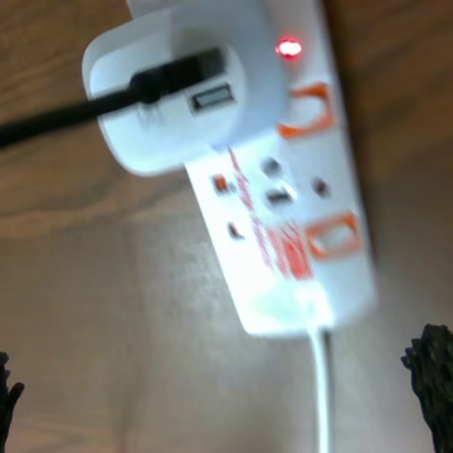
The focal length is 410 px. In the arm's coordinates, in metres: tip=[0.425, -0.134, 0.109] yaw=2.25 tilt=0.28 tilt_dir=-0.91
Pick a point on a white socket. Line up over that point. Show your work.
White socket: at (292, 189)
Spot straight below the gripper: (253, 220)
Gap right in the picture ≈ 0.015 m
Gap up in the picture ≈ 0.016 m
Picture right, in the arm's axes = (cos(yaw), sin(yaw)) = (cos(2.25), sin(2.25)) = (-0.628, 0.778)
Picture up, in the arm's axes = (-sin(yaw), cos(yaw)) = (-0.778, -0.628)
Move = gap right × picture right + gap up × picture up = 0.015 × (-0.628, 0.778) + 0.016 × (-0.778, -0.628) = (-0.022, 0.002) m
Goal = tip + move = (0.425, -0.134) + (-0.022, 0.002) = (0.403, -0.132) m
Distance to move = √((-0.022)² + 0.002²) = 0.022 m
Already lined up (within 0.02 m)? 0.022 ≥ 0.02, so no
